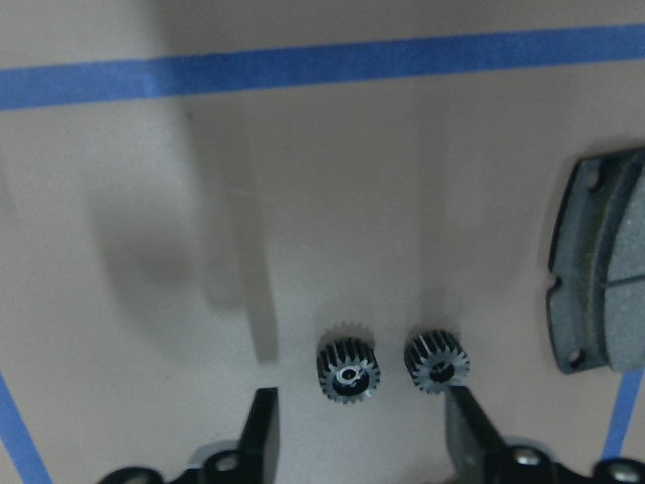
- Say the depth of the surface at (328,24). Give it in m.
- Roughly 0.126 m.
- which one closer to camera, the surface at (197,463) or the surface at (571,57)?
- The surface at (571,57).
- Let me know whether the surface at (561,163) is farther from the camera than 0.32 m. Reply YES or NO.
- NO.
